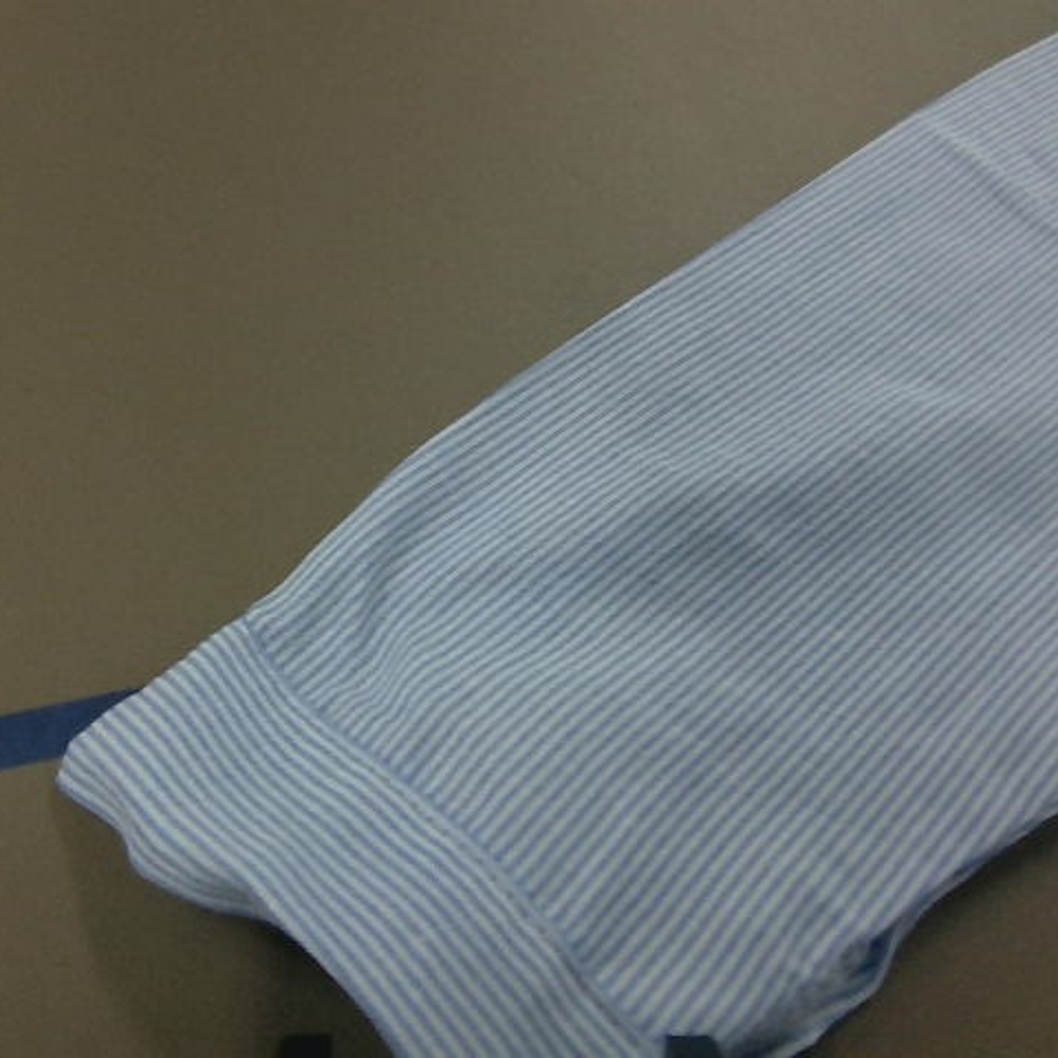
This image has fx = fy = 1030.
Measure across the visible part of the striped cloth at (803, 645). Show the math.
Actual size ≈ 13.3 cm
Edges: (557, 350), (984, 861)
Size in pixels = √((984 - 557)² + (861 - 350)²) = 666 px
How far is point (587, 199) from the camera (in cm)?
26.4
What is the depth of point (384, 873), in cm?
16.0
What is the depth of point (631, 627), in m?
0.201
